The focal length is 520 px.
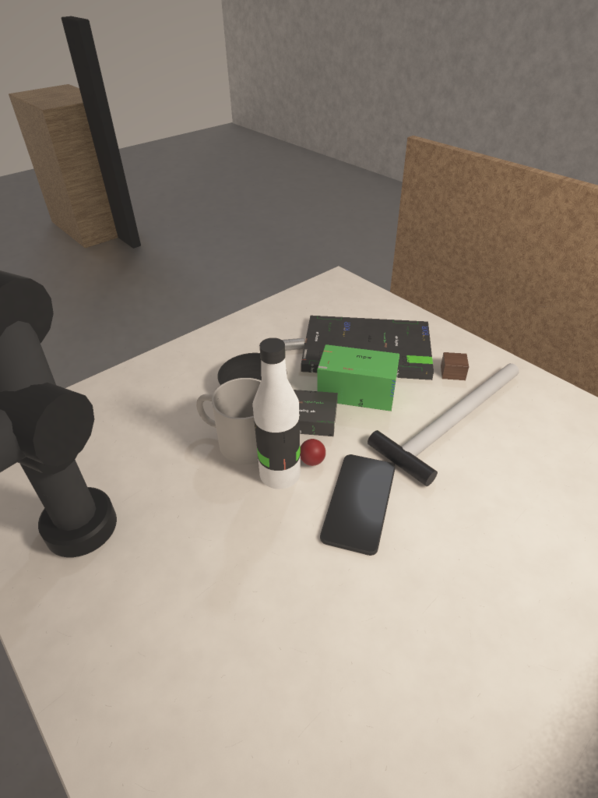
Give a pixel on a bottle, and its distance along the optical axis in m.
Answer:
(276, 419), 0.655 m

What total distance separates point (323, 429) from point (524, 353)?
0.645 meters

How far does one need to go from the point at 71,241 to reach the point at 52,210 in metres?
0.291

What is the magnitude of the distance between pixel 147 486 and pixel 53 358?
193.0 centimetres

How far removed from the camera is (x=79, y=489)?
0.636 m

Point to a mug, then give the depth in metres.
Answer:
[232,429], 0.736 metres

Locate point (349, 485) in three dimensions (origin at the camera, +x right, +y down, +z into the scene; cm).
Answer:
(7.1, 12.3, 73.9)

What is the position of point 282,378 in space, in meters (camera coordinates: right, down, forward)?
(-0.020, -0.025, 0.635)

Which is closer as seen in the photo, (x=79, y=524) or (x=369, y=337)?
(x=79, y=524)

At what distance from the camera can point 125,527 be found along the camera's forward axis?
0.702 metres

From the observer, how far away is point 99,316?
8.802ft

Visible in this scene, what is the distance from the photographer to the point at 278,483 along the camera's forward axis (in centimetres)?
73.9

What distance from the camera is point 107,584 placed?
641mm

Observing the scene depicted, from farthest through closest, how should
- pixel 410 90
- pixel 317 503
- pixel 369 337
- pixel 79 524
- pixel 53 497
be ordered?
pixel 410 90 > pixel 369 337 > pixel 317 503 > pixel 79 524 > pixel 53 497

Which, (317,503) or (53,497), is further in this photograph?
(317,503)

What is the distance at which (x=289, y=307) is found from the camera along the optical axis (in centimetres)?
110.8

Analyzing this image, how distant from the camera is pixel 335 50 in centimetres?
396.8

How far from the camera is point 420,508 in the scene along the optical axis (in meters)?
0.718

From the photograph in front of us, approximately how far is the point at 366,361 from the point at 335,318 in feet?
0.719
